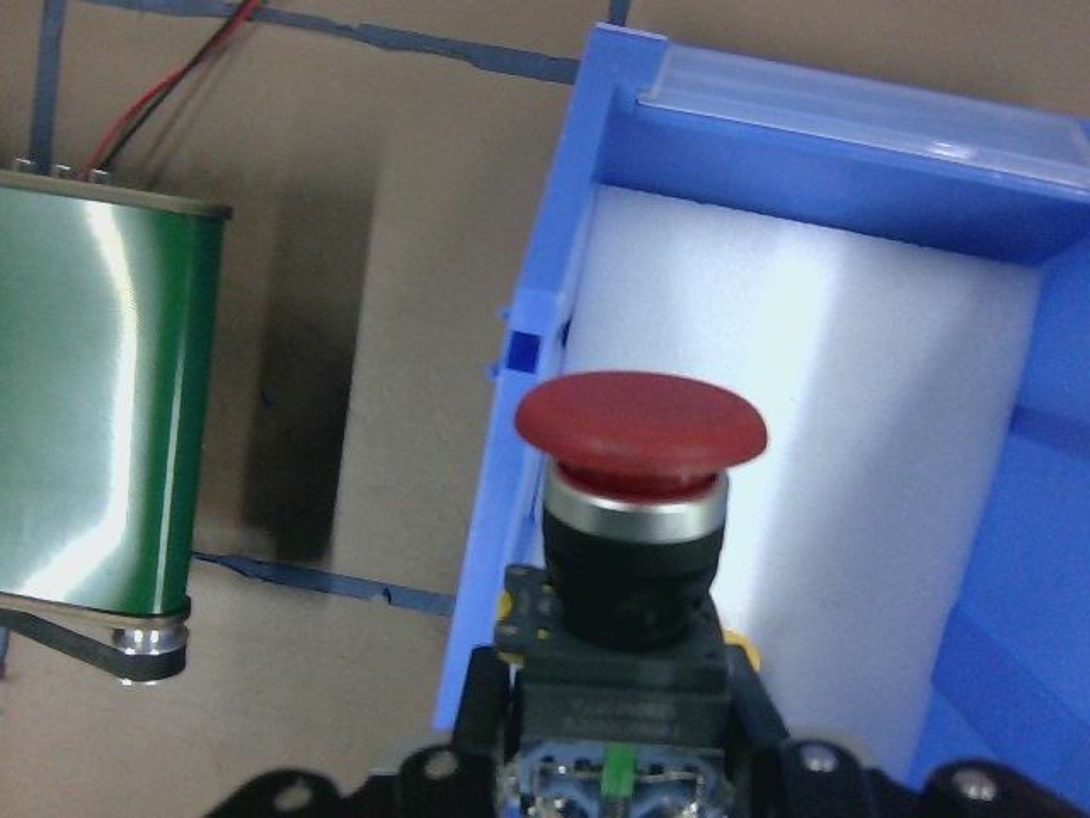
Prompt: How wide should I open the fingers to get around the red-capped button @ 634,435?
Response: 0.040 m.

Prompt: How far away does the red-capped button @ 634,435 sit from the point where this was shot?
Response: 0.123 m.

